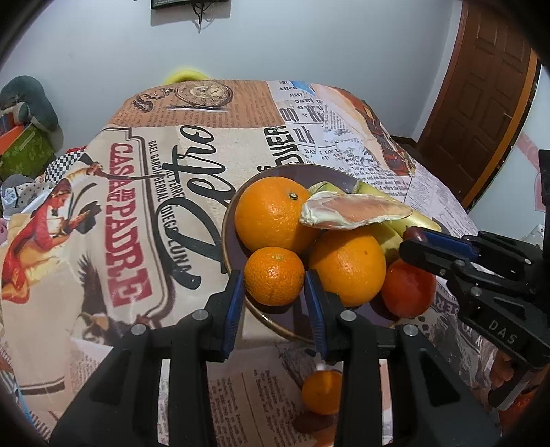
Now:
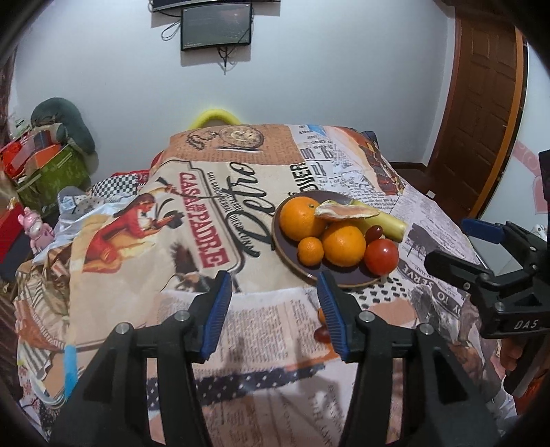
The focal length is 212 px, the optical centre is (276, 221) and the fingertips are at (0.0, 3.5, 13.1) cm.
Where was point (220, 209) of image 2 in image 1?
[152, 196]
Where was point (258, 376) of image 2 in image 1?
out of view
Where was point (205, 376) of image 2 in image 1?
out of view
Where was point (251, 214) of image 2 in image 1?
[196, 203]
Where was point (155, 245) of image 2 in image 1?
[61, 263]
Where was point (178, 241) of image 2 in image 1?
[87, 255]
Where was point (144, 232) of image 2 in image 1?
[52, 241]
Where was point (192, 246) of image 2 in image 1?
[101, 265]
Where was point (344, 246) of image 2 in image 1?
[352, 274]
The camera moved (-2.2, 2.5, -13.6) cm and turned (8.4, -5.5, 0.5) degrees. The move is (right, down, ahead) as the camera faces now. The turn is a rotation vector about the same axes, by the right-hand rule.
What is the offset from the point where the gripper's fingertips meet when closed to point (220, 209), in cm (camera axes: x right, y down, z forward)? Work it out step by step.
Same point in image 1: (152, 196)
Lens distortion: too large to triangulate
Depth ≈ 35.7 cm
Right of the camera ≈ -9.6 cm
Down from the camera ≈ -2.1 cm
From the fingertips = (right, down, depth) − fingertips = (-9.6, -2.1, 35.7) − (0.0, 3.5, 13.1) = (-9.6, -5.6, 22.6) cm
Between the fingers? no
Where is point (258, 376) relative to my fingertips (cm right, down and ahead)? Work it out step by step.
Same point in image 1: out of view, so can't triangulate
Depth ≈ 16.5 cm
Right of the camera ≈ -1.7 cm
Down from the camera ≈ 15.0 cm
From the fingertips = (right, down, depth) − fingertips = (-1.7, 15.0, 16.5) − (0.0, 3.5, 13.1) = (-1.7, 11.5, 3.4) cm
Between the fingers? no
